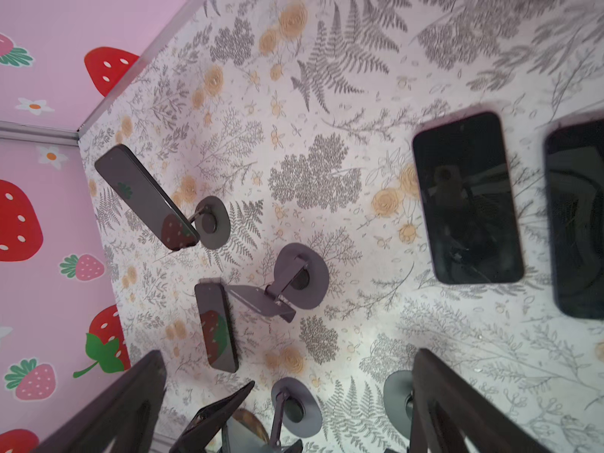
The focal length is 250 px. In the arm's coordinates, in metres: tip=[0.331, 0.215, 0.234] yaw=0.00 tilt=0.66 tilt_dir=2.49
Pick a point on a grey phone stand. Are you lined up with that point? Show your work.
Grey phone stand: at (300, 282)
Going straight down, the gripper lands at: (395, 255)
Gap right in the picture: about -0.118 m
Gap up in the picture: about -0.047 m
Picture right, in the arm's axes = (cos(yaw), sin(yaw)) = (cos(0.00), sin(0.00)) = (1.000, 0.000)
Picture up, in the arm's axes = (-sin(yaw), cos(yaw)) = (0.000, 1.000)
Move = gap right * picture right + gap up * picture up = -0.118 * (1.000, 0.000) + (-0.047) * (0.000, 1.000) = (-0.118, -0.047) m
Goal = tip + move = (0.331, 0.215) + (-0.118, -0.047) = (0.213, 0.168) m
Distance to move = sqrt((-0.118)^2 + (-0.047)^2) = 0.127 m
Lined up (within 0.02 m)? 0.127 >= 0.02, so no
